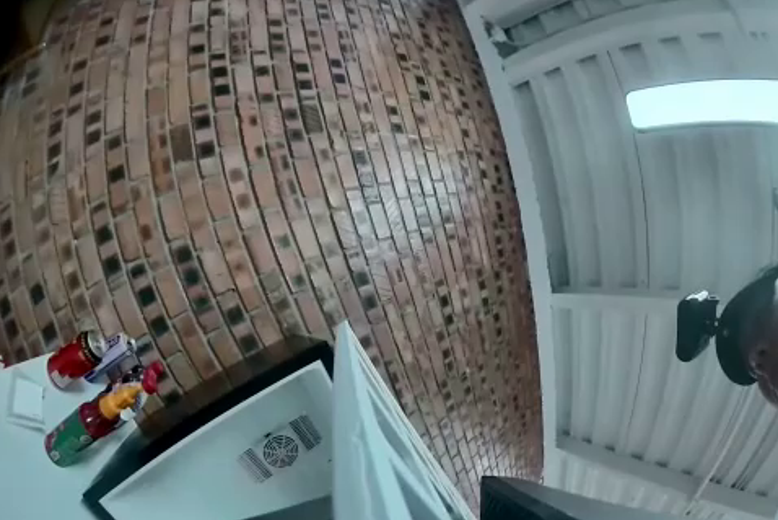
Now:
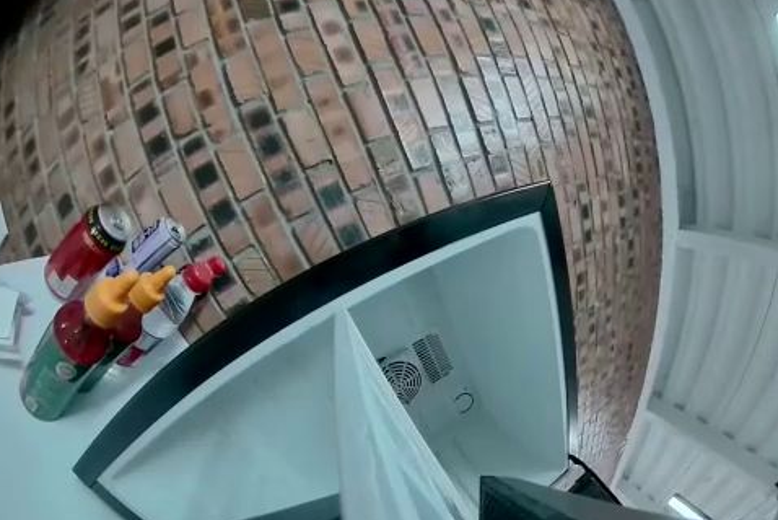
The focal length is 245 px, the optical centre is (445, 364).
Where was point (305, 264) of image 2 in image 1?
[218, 366]
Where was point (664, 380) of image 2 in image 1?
[568, 420]
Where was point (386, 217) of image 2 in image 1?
[274, 330]
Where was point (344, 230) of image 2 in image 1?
[244, 340]
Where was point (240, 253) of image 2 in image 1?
[171, 355]
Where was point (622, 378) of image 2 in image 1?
[515, 426]
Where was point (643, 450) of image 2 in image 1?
[566, 484]
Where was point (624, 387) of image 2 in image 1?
[520, 432]
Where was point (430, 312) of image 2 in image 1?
[300, 400]
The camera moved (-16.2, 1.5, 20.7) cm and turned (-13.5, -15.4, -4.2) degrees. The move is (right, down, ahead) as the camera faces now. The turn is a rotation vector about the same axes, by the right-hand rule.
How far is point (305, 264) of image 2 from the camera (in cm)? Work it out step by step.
Same point in image 1: (218, 366)
Lens distortion: too large to triangulate
Depth by eye ≈ 38.5 cm
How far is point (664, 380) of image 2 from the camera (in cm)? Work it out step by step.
Same point in image 1: (568, 420)
Lens distortion: too large to triangulate
Depth by eye ≈ 170.1 cm
